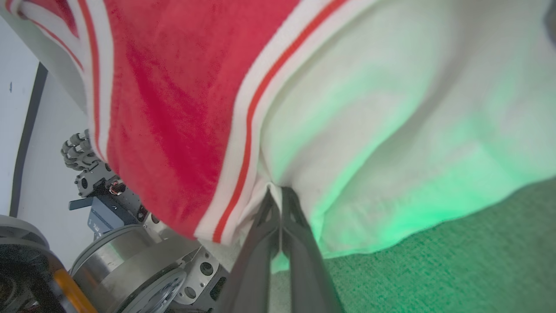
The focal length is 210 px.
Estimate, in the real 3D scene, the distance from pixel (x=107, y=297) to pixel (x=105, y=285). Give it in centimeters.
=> 1.2 centimeters
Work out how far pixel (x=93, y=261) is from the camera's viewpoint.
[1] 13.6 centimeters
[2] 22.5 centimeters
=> [2]
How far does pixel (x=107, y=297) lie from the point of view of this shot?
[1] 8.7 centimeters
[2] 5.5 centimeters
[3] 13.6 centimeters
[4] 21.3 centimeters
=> [4]
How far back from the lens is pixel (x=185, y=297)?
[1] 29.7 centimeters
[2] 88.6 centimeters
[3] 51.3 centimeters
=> [1]
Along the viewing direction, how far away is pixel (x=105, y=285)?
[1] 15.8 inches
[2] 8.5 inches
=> [2]
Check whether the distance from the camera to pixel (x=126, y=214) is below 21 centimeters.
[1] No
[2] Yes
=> [1]
